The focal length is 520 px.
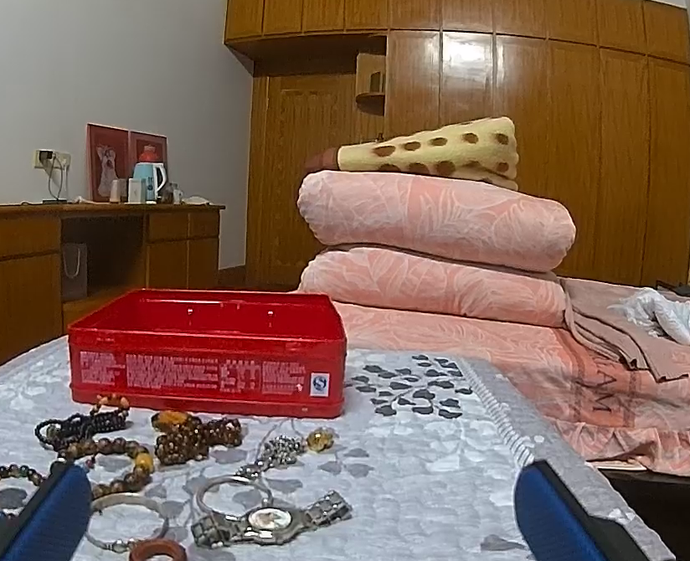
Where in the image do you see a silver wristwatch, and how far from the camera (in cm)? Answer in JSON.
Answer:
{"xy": [270, 517], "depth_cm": 26.2}

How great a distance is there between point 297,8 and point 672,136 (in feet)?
9.564

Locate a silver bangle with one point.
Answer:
(128,517)

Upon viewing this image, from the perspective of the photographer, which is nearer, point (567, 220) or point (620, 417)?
point (620, 417)

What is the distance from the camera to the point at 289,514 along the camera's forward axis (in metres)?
0.266

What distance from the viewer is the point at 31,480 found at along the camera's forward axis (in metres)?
0.264

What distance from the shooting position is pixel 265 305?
63.2 centimetres

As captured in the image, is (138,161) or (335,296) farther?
(138,161)

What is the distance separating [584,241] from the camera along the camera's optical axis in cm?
327.2

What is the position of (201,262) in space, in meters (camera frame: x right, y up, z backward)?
(-0.848, 0.114, -2.973)

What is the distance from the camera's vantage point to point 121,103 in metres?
2.739

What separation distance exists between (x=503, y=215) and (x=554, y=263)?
163 millimetres

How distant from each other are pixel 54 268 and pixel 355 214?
134.8 cm

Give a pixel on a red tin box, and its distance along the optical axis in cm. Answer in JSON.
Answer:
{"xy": [209, 362], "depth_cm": 40.8}

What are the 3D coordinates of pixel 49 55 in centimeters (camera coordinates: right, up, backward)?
(-146.3, 118.8, -212.8)

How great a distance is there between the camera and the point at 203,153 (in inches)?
144.62

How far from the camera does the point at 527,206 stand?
43.68 inches

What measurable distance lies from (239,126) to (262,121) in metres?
0.219

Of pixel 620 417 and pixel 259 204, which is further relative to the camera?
pixel 259 204

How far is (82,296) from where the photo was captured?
2.046 metres
